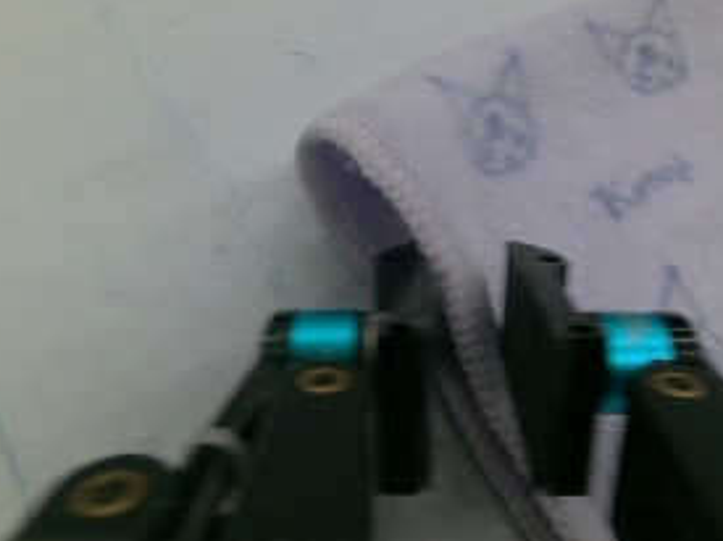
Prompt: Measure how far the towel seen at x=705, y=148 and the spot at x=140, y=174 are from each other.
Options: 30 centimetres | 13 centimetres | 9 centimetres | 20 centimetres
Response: 13 centimetres

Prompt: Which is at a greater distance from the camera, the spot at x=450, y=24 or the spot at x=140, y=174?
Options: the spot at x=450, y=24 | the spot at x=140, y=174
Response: the spot at x=450, y=24

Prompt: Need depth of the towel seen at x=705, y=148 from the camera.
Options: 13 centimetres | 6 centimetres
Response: 13 centimetres

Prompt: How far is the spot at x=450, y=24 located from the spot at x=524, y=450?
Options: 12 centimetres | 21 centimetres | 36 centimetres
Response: 12 centimetres

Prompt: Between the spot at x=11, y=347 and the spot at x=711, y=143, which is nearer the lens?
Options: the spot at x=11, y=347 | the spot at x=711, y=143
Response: the spot at x=11, y=347

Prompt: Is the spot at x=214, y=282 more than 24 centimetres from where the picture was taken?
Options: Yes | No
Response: No

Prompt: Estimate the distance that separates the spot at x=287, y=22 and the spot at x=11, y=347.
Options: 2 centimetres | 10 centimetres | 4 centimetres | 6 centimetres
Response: 10 centimetres

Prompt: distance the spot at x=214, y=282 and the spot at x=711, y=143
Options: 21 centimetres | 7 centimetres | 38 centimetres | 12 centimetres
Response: 12 centimetres

